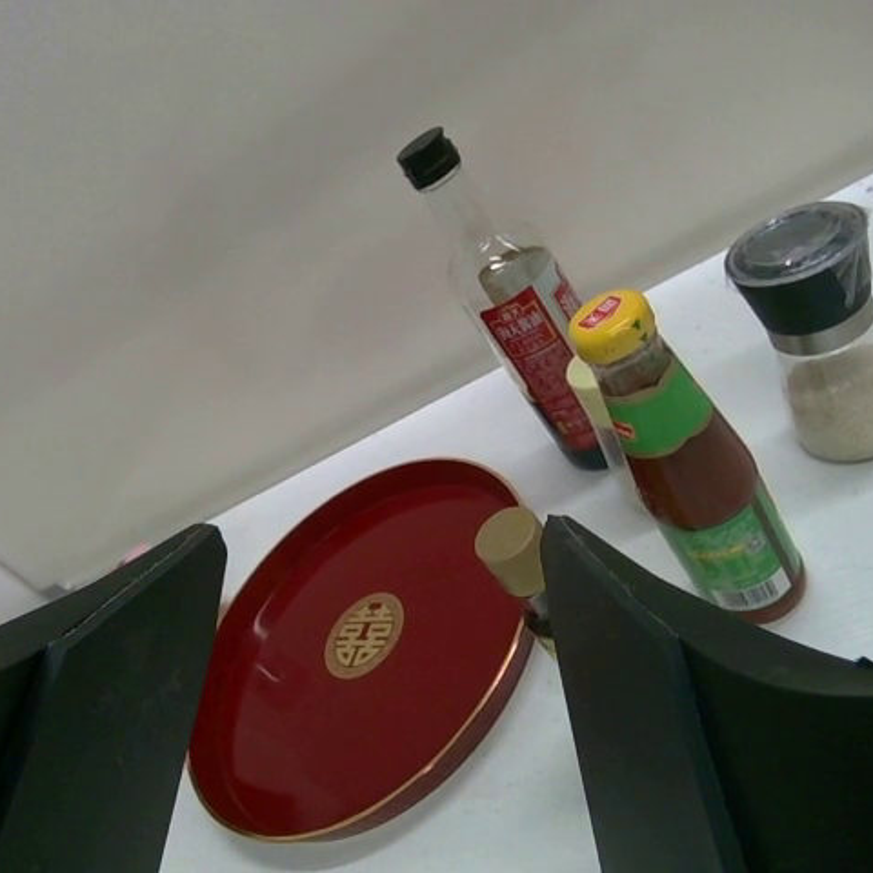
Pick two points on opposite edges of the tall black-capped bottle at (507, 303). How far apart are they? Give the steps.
Actual size ~ 5.9 cm
Edges: (476, 325), (559, 269)
Apparent size = sqrt((559 - 476)**2 + (325 - 269)**2) = 100 px
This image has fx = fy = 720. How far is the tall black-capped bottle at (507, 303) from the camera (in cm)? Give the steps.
Distance = focal length * actual size / apparent size = 720 * 5.9 / 100 = 42.5 cm
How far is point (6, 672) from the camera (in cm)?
7.3
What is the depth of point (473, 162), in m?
0.588
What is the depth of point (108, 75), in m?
0.552
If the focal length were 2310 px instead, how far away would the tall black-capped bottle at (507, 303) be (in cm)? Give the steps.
Distance = focal length * actual size / apparent size = 2310 * 5.9 / 100 = 136.3 cm
